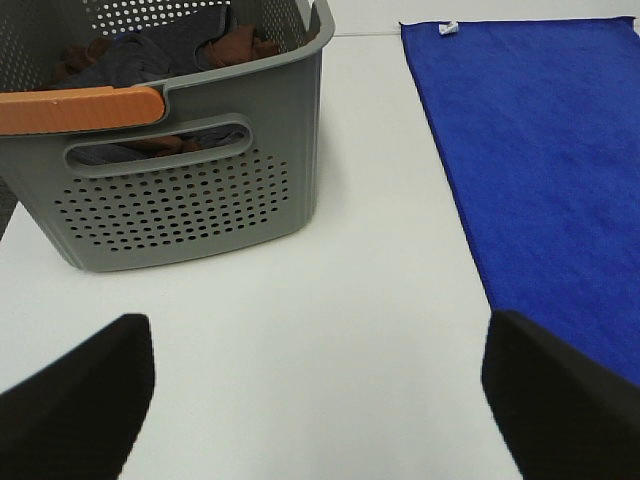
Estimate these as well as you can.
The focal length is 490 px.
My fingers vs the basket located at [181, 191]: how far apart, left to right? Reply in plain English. From here, 9.9 cm to the left.
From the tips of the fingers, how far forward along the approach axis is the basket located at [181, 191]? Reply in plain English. 25.4 cm more.
